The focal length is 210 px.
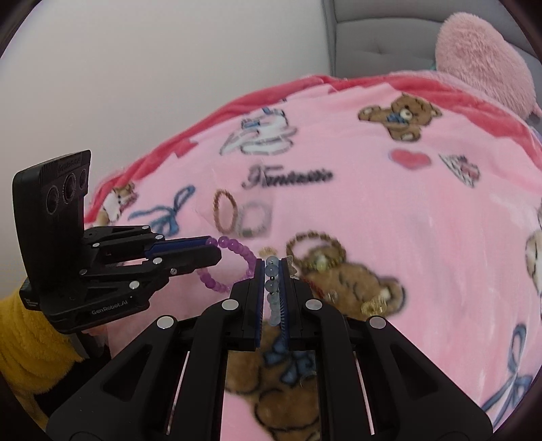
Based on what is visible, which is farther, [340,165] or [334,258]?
[340,165]

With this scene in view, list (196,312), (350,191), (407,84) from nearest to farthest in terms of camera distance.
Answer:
(196,312) < (350,191) < (407,84)

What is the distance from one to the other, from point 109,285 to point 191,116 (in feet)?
2.72

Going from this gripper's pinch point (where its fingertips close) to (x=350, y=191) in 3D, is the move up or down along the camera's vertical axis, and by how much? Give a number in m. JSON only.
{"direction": "up", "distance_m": 0.071}

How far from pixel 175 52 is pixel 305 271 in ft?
2.87

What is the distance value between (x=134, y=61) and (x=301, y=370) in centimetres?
96.9

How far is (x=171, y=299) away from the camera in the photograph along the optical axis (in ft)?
0.83

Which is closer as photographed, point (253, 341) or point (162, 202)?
point (253, 341)

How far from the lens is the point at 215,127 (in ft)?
1.97

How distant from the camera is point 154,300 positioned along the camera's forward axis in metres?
0.26

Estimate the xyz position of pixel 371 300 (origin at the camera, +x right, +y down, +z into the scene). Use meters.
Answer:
(0.110, 0.093, 0.192)

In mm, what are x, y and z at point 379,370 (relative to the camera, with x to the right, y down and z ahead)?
(34, 49, 44)

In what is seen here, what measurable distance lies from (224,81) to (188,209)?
25.96 inches

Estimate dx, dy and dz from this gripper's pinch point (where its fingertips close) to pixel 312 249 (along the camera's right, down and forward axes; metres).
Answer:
(0.053, 0.009, 0.132)

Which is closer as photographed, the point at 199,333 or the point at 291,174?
the point at 199,333

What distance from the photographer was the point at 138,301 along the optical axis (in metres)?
0.10

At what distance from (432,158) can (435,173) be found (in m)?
0.05

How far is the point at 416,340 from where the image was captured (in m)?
0.14

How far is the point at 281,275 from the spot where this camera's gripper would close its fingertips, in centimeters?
2.7

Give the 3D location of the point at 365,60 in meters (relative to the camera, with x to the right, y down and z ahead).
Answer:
(0.451, -0.719, 0.703)

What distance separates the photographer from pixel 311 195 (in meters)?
0.32

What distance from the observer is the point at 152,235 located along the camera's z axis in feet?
0.53

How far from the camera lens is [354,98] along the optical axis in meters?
0.49

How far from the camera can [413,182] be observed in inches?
10.52

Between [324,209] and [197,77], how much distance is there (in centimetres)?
76.3

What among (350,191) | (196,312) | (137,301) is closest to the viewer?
(137,301)

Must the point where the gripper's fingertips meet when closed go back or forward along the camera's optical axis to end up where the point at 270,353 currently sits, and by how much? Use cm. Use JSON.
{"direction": "forward", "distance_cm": 5.2}
